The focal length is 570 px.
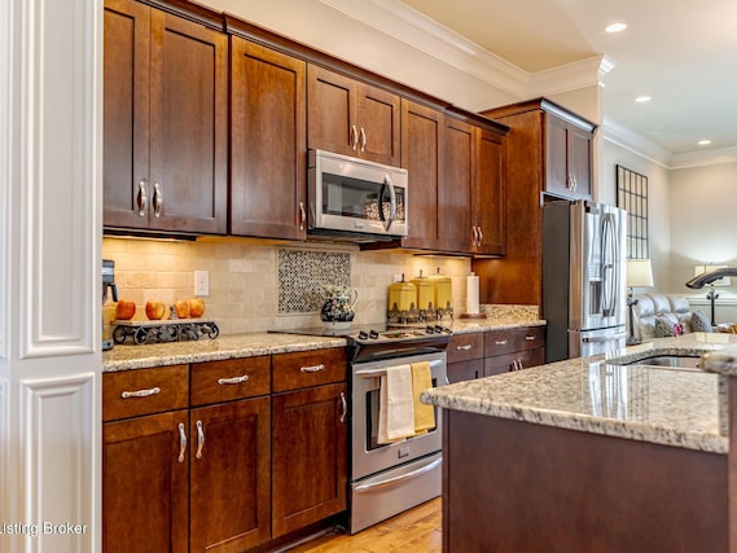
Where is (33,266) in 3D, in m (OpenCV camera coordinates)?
(-0.94, -0.03, 1.60)

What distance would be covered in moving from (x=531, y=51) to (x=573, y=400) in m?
4.12

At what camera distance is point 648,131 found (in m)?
7.06

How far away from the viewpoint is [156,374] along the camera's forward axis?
200cm

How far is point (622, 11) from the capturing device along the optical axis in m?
3.94

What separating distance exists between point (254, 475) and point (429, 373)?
3.56ft

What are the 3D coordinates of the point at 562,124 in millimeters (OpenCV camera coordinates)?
(1503, -1173, 4475)

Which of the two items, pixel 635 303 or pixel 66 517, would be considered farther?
pixel 635 303

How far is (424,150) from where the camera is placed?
12.2 ft

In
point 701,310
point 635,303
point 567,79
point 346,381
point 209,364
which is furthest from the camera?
point 701,310

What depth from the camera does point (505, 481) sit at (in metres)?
1.16

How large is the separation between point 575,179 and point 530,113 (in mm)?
700

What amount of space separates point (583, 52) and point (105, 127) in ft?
12.8

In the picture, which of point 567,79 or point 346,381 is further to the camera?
point 567,79

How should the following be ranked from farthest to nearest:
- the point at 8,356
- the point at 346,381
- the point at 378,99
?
the point at 378,99
the point at 346,381
the point at 8,356

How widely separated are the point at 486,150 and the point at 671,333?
10.1 feet

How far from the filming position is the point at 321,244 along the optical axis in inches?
135

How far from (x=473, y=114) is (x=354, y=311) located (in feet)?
5.55

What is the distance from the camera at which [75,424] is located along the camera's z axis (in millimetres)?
1665

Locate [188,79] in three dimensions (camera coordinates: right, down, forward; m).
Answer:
(-0.78, -0.85, 2.47)

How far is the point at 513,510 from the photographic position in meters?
1.15

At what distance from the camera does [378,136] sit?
11.1 feet

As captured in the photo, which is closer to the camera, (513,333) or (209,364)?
(209,364)
